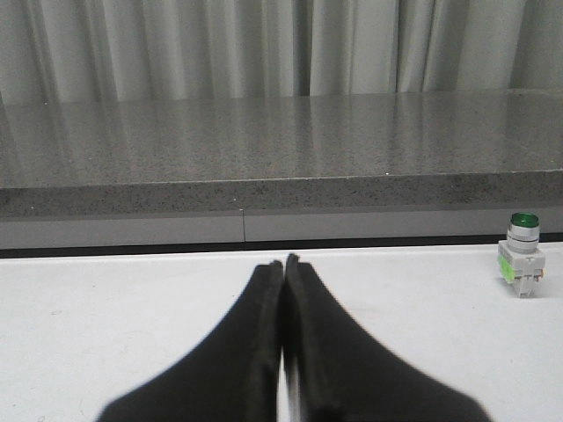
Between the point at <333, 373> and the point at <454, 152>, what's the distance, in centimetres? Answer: 56.0 cm
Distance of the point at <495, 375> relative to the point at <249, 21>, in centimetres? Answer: 93.5 cm
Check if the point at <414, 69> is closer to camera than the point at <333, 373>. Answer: no
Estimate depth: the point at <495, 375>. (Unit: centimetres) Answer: 34.2 cm
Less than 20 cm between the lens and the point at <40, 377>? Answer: no
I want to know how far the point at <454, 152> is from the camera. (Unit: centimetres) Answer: 57.5 cm
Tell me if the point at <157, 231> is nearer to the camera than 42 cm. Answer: no
